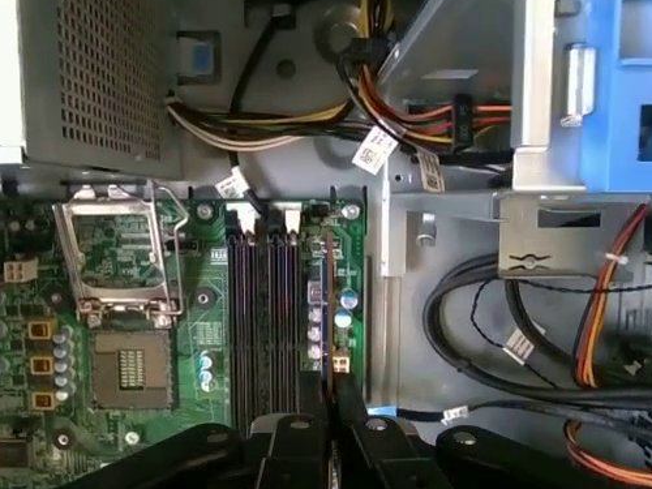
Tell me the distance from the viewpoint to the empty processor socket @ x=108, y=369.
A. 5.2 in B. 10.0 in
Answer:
B
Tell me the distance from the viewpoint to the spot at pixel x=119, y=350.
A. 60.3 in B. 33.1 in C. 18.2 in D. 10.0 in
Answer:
D
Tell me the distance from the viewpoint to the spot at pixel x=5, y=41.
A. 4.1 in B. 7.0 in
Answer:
A
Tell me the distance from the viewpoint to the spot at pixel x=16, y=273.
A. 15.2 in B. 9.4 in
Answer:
B
